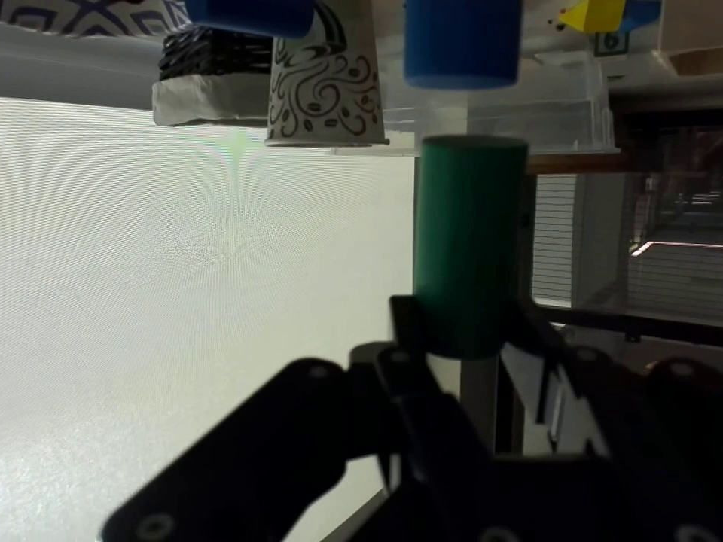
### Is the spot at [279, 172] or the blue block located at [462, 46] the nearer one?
the blue block located at [462, 46]

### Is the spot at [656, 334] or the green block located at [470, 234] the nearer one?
the green block located at [470, 234]

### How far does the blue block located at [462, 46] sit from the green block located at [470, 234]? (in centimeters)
4.6 centimeters

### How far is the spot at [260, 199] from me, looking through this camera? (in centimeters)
84.9 centimeters

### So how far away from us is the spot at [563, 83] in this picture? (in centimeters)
65.0 centimeters

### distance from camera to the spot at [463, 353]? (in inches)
6.0 inches

